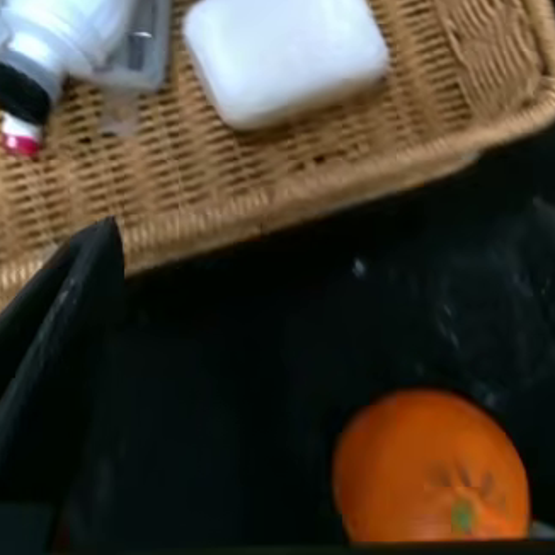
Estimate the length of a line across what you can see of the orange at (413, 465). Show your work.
Real span ~ 6.8 cm
Opposite edges: (333, 468), (520, 463)
Apparent span = sqrt((520 - 333)**2 + (468 - 463)**2) = 187 px
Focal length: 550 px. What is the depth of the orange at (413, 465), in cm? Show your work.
Distance = focal length * real span / apparent span = 550 * 6.8 / 187 = 20.0 cm
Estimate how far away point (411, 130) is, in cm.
27.2
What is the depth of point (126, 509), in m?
0.229
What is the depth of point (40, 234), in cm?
23.3
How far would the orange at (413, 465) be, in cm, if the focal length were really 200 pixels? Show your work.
Distance = focal length * real span / apparent span = 200 * 6.8 / 187 = 7.3 cm
